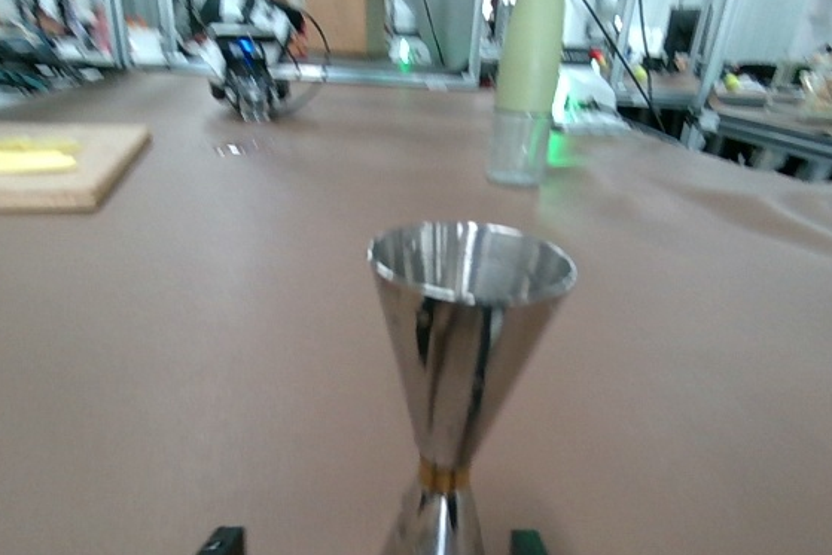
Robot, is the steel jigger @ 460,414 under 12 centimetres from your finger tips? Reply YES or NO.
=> YES
